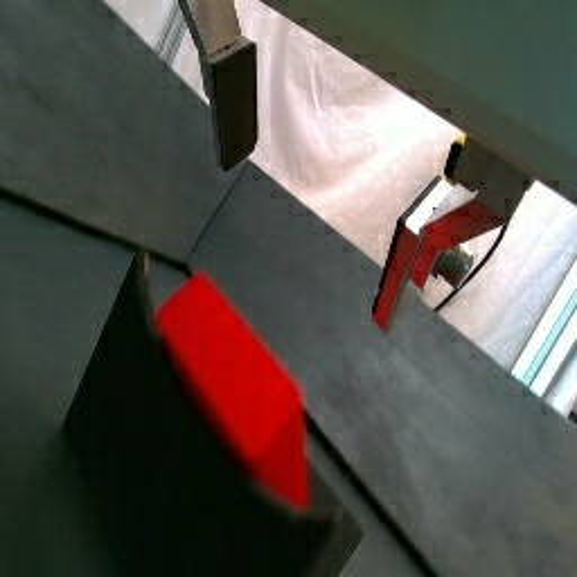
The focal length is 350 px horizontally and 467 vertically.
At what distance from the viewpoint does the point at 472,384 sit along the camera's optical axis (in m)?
0.37

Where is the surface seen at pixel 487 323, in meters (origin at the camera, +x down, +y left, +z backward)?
(0.034, -0.286, -0.485)

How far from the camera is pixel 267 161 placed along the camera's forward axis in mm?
706

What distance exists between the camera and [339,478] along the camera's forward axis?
31.4 cm

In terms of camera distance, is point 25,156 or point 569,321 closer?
point 25,156

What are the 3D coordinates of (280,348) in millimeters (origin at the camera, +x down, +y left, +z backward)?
(48, 1, -392)

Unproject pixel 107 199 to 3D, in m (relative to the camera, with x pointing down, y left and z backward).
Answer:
(-0.073, 0.186, -0.373)

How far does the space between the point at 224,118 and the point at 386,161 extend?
1.702 feet

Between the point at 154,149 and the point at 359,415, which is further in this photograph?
the point at 154,149

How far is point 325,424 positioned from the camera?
0.34 meters

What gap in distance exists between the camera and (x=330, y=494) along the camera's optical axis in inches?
7.92

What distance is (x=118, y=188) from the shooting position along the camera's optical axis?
1.268 feet

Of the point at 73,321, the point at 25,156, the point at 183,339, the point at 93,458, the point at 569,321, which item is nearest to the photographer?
the point at 183,339

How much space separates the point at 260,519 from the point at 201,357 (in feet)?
0.15

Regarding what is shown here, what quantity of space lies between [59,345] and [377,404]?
0.28 m

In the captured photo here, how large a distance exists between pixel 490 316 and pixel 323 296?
0.24 m

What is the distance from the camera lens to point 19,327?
0.20 m

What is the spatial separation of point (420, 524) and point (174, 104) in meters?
0.46

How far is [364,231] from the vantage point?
60.1 centimetres

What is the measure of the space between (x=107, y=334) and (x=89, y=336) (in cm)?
8.7

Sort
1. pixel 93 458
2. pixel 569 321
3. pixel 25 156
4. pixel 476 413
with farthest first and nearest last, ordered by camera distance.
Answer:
pixel 569 321, pixel 476 413, pixel 25 156, pixel 93 458

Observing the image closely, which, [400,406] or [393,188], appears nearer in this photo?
[400,406]

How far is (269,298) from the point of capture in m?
0.43
